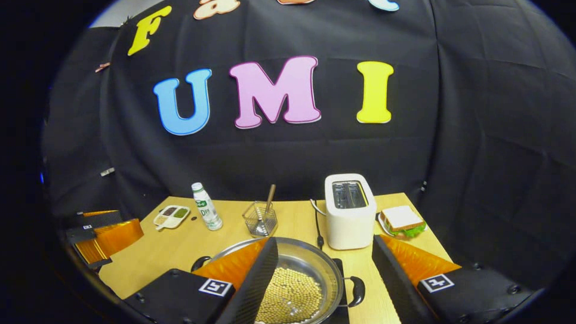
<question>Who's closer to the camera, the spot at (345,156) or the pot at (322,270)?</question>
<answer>Going with the pot at (322,270).</answer>
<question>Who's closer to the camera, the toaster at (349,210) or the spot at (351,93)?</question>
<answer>Going with the toaster at (349,210).</answer>
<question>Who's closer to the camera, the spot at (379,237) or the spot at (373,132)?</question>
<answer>Going with the spot at (379,237).</answer>
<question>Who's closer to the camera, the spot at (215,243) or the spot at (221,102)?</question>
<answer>Going with the spot at (215,243).</answer>
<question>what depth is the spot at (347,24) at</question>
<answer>About 63.1 centimetres.</answer>
